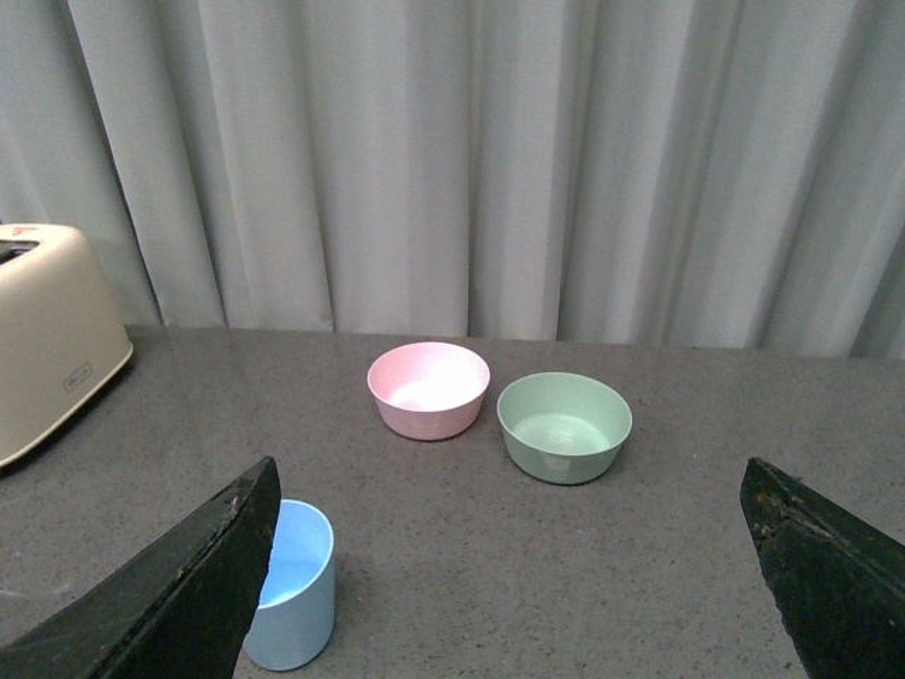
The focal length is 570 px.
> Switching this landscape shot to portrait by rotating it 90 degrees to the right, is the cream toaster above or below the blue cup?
above
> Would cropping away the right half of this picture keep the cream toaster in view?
yes
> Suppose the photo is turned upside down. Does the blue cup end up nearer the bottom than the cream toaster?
no
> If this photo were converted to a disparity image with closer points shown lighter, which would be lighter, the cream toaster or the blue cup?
the blue cup
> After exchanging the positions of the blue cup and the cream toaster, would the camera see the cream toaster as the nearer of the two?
yes
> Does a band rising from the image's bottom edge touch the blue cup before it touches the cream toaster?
yes
